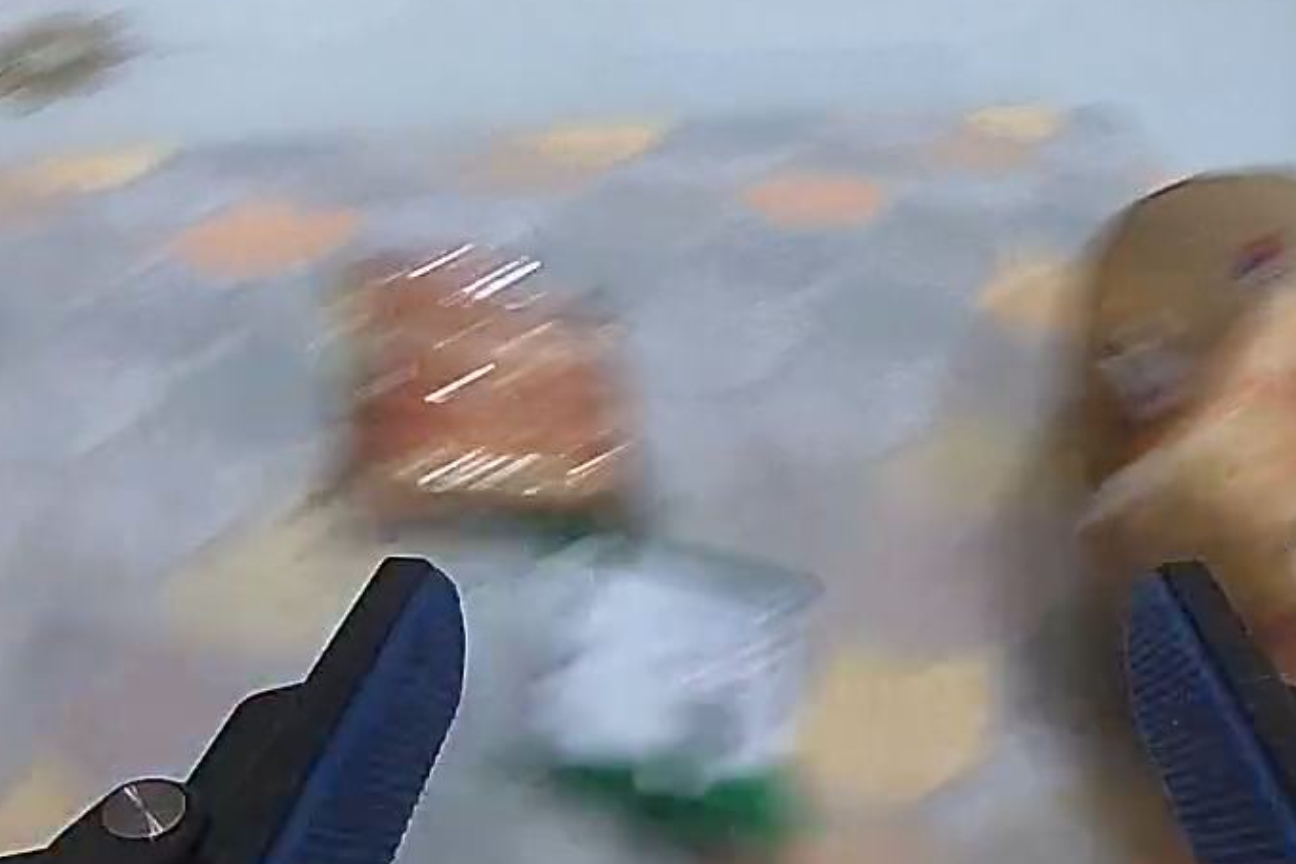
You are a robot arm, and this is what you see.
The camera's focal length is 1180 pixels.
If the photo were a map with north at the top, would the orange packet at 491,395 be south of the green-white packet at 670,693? No.
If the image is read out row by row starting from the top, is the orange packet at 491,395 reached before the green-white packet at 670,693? Yes.
